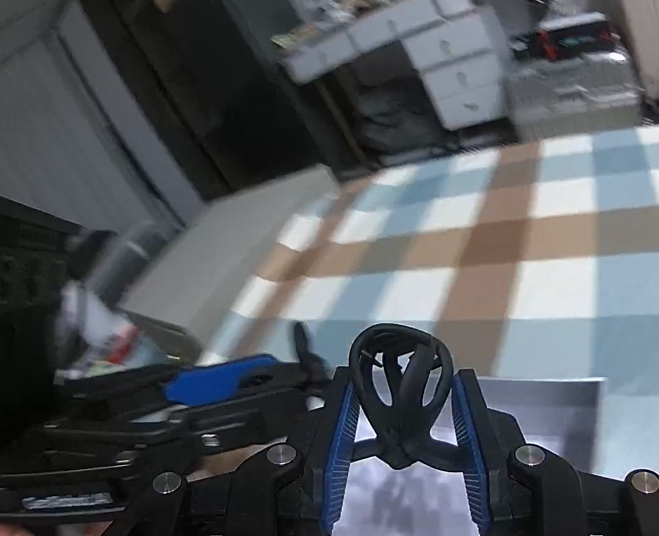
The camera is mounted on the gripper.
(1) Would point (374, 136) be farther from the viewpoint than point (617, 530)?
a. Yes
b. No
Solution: a. Yes
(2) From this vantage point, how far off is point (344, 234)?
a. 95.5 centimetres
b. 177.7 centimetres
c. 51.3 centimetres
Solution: c. 51.3 centimetres
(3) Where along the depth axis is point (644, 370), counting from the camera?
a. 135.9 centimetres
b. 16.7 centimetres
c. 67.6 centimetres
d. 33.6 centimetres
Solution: b. 16.7 centimetres
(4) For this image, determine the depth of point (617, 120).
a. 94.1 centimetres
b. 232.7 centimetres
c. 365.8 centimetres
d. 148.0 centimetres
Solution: a. 94.1 centimetres
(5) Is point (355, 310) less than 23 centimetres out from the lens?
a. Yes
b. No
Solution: b. No
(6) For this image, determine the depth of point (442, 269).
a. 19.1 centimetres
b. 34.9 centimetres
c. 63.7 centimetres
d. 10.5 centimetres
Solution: b. 34.9 centimetres
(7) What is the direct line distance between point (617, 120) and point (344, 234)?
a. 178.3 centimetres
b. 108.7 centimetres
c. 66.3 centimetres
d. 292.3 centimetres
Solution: b. 108.7 centimetres
